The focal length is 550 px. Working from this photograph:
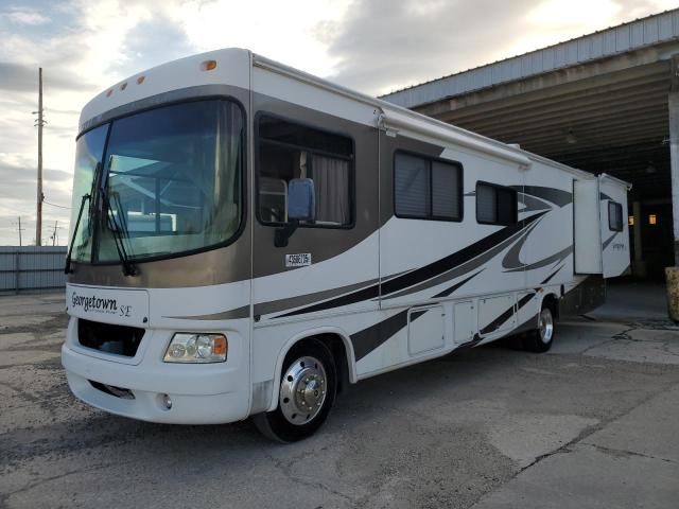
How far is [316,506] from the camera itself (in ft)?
10.9

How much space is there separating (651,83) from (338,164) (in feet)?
33.8

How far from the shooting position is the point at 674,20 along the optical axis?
398 inches

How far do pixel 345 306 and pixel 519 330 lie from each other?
3641 mm

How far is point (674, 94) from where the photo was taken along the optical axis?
446 inches

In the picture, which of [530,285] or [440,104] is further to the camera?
[440,104]

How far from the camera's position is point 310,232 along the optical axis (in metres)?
4.31

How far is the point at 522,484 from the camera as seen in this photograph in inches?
141

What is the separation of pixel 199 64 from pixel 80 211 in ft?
5.19

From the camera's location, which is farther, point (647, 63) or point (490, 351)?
point (647, 63)

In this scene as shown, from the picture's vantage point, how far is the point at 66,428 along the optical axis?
476 cm

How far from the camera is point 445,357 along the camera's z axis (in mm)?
7695

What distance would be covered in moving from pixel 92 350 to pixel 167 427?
993 mm

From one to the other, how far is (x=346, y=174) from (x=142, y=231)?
174 cm

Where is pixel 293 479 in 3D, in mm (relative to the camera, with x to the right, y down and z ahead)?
(-308, 1507, 3688)

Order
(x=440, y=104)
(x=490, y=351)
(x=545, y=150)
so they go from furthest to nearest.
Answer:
(x=545, y=150) → (x=440, y=104) → (x=490, y=351)

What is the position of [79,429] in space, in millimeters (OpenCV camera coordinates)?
(-2229, 1503, 4723)

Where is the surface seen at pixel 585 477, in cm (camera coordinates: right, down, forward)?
(164, 149, 367)

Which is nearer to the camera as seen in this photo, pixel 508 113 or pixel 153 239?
pixel 153 239

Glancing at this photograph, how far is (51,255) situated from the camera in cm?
2034

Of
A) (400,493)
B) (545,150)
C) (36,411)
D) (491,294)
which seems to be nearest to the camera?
(400,493)

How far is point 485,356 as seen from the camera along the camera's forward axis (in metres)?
7.88

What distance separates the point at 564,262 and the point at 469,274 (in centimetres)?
322
